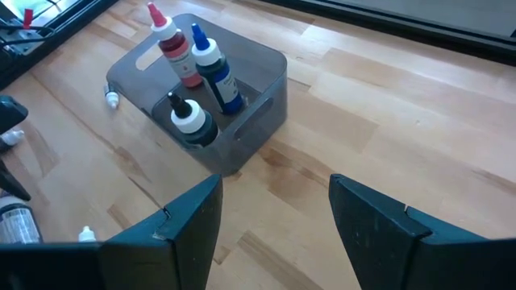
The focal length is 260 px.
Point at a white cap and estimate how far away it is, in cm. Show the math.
Pixel: (189, 125)
Edges: (177, 126), (200, 108)
Size in pixels = √((200 - 177)² + (126 - 108)²) = 29 px
Physical size ≈ 2.6 cm
Depth = focal length × physical size / size in pixels = 260 × 2.6 / 29 = 23.3 cm
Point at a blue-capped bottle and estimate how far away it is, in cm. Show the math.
Pixel: (212, 64)
Edges: (200, 75), (226, 62)
Size in pixels = √((226 - 200)² + (75 - 62)²) = 29 px
Physical size ≈ 3.1 cm
Depth = focal length × physical size / size in pixels = 260 × 3.1 / 29 = 27.8 cm
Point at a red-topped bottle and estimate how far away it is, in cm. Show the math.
Pixel: (174, 45)
Edges: (162, 50), (184, 37)
Size in pixels = √((184 - 162)² + (50 - 37)²) = 26 px
Physical size ≈ 3.2 cm
Depth = focal length × physical size / size in pixels = 260 × 3.2 / 26 = 32.0 cm
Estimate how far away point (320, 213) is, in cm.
25.8
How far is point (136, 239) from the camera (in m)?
0.057
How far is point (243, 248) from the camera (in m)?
0.257
